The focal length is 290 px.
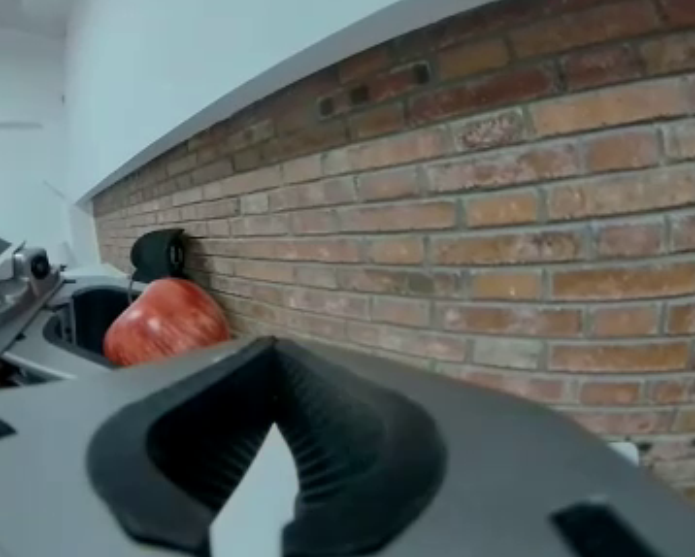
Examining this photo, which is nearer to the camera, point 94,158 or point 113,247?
point 94,158

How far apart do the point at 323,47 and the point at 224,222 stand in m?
0.554

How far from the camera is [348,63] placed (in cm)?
43.8

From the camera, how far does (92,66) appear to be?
841 millimetres

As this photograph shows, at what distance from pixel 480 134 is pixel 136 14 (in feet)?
3.509

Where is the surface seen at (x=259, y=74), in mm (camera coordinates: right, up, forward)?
(-139, 332, 388)

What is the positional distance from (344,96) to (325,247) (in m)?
0.301

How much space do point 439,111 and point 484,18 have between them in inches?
6.31

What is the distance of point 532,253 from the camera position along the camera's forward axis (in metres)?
0.408

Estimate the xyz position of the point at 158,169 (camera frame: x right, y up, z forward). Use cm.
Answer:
(-71.6, 38.5, 90.8)

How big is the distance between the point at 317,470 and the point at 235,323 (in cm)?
81.6

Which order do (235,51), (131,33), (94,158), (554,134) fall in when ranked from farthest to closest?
(94,158) > (131,33) > (235,51) > (554,134)

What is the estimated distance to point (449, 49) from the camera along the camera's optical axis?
35.6cm

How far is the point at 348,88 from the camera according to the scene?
459 mm

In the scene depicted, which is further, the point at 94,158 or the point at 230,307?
the point at 94,158

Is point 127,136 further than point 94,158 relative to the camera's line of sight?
No

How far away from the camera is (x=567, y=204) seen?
362 mm

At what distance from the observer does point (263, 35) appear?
355 millimetres

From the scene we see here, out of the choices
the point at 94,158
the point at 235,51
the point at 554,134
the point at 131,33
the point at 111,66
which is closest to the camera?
the point at 554,134

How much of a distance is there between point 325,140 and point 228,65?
0.240m

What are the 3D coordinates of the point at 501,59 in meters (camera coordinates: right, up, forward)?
(0.238, 0.294, 0.329)

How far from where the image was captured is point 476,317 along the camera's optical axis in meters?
0.482

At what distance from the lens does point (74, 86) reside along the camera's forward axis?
107.3 centimetres
